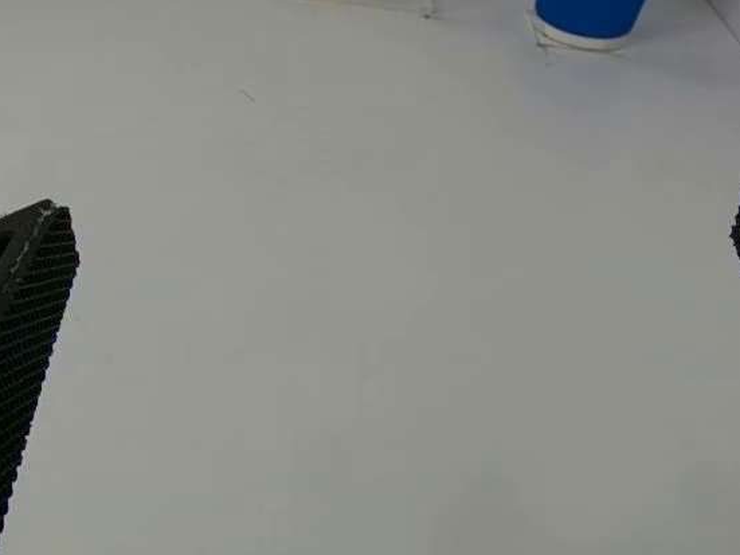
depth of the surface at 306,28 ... 48.4 centimeters
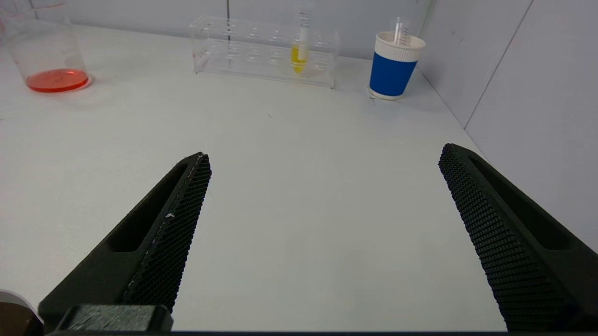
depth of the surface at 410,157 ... 38.5 centimeters
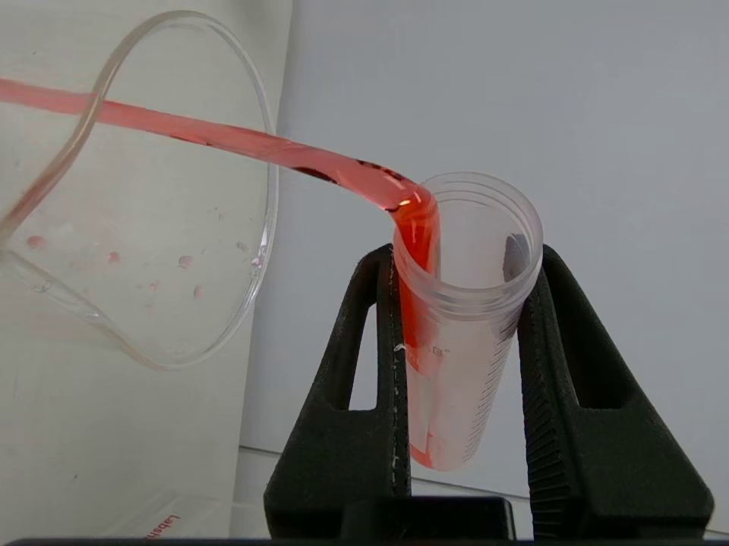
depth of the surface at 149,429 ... 28.8 centimeters
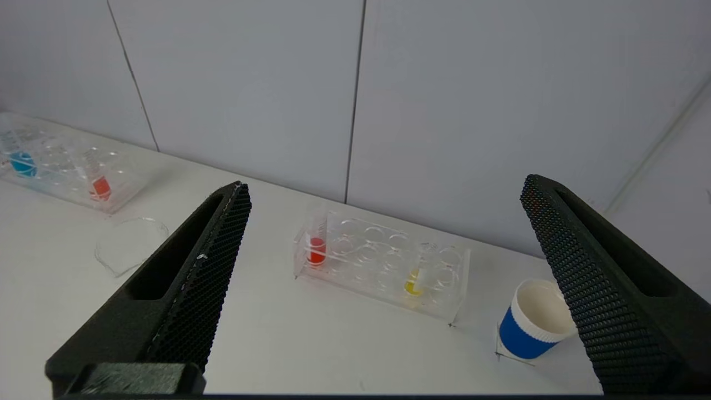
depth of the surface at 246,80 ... 56.4 centimeters
